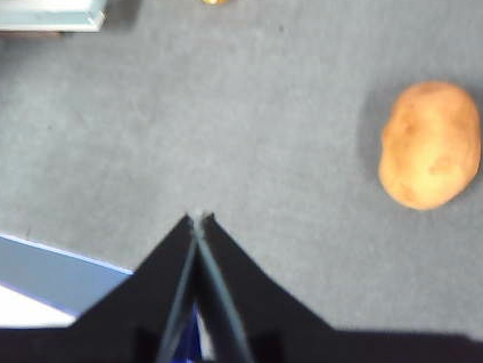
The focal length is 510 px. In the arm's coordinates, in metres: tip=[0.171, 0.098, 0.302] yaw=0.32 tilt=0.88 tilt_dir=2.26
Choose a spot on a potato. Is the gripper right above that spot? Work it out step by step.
Potato: at (432, 143)
Where the gripper would land: (356, 320)
Gap right in the image ~ 0.070 m
Gap up in the image ~ 0.103 m
Image right, in the arm's axes = (cos(yaw), sin(yaw)) = (cos(0.32), sin(0.32)) = (0.949, 0.315)
Image up, in the arm's axes = (-sin(yaw), cos(yaw)) = (-0.315, 0.949)
Move = gap right * image right + gap up * image up = 0.070 * (0.949, 0.315) + 0.103 * (-0.315, 0.949) = (0.034, 0.120) m
Target = tip + move = (0.171, 0.098) + (0.034, 0.120) = (0.205, 0.218) m
Length of the move = sqrt(0.034**2 + 0.120**2) = 0.125 m
Lined up (within 0.02 m)? 0.125 >= 0.02, so no
